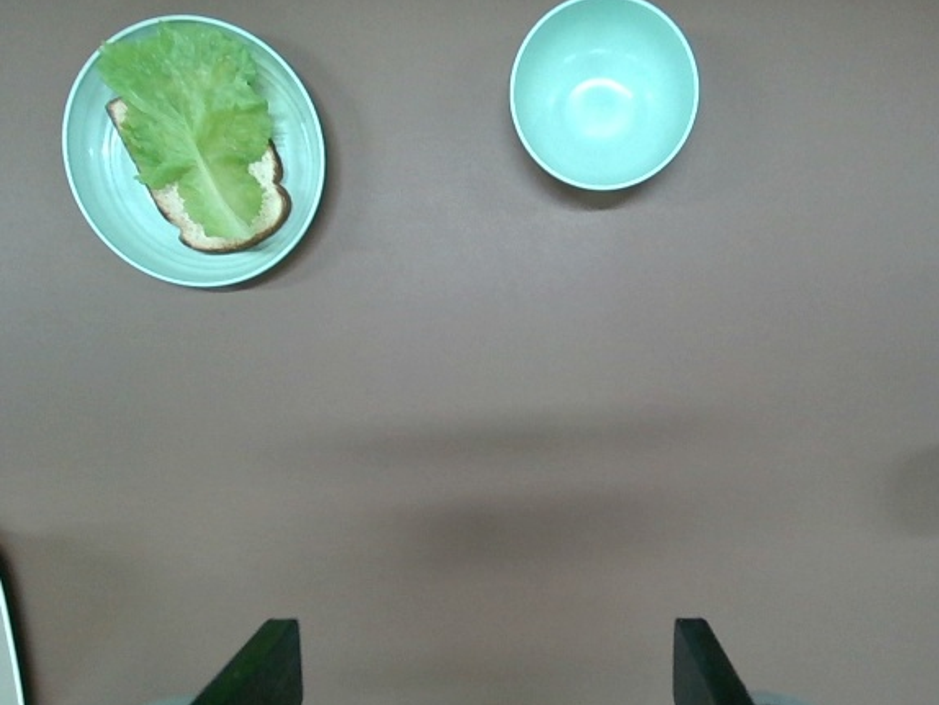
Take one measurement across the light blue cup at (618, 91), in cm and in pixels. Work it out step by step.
Real size ≈ 13.5 cm
Edges: (511, 91), (697, 91)
Size in pixels = 697 - 511 = 186 px
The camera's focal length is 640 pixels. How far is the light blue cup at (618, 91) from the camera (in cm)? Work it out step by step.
Distance = focal length * real size / size in pixels = 640 * 13.5 / 186 = 46.5 cm
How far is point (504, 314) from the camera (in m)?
0.526
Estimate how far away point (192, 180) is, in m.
0.478
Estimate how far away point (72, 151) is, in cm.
49.1
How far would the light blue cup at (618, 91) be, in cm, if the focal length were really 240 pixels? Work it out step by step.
Distance = focal length * real size / size in pixels = 240 * 13.5 / 186 = 17.4 cm
